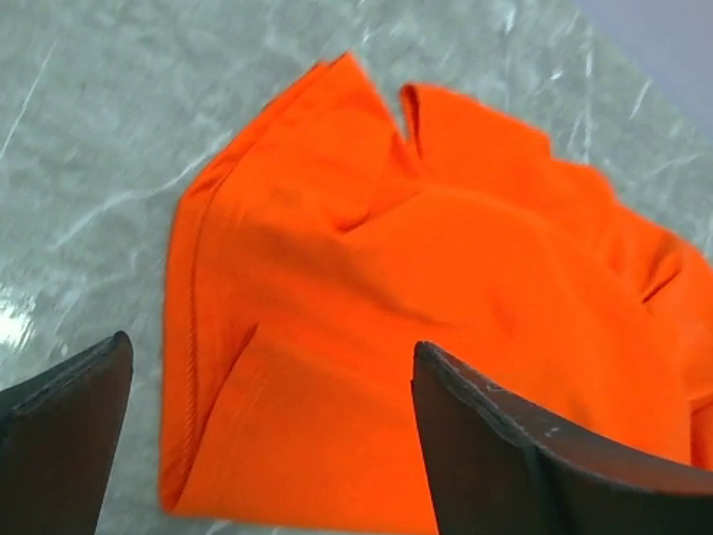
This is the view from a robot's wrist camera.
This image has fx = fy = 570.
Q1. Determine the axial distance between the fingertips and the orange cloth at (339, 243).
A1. Estimated 131 millimetres.

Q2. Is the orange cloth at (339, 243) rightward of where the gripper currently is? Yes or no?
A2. Yes

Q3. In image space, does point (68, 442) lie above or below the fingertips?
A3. In the photo, point (68, 442) is below the fingertips.

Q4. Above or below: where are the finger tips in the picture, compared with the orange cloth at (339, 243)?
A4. In the picture, the finger tips are below the orange cloth at (339, 243).

